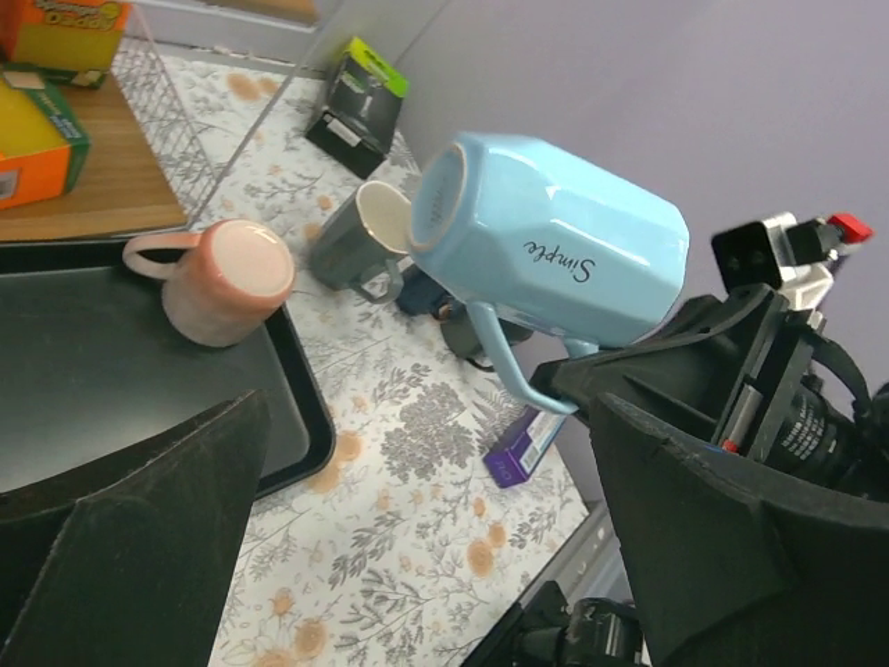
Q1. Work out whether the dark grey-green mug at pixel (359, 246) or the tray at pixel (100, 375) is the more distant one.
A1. the dark grey-green mug

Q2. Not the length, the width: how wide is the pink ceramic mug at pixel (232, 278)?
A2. 11.0 cm

